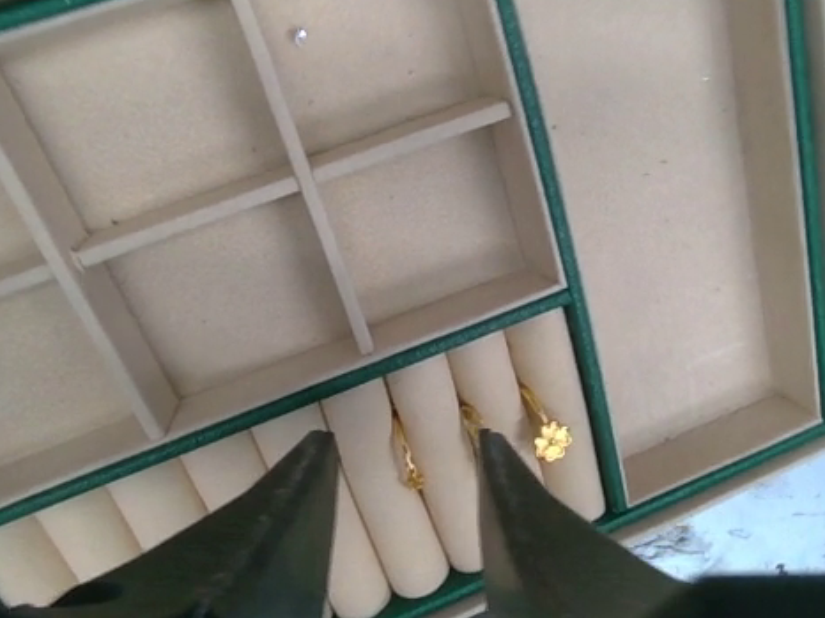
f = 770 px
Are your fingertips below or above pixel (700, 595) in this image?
Above
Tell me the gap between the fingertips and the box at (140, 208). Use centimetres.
Roughly 7.6 centimetres
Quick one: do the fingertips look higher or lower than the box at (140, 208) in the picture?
Lower
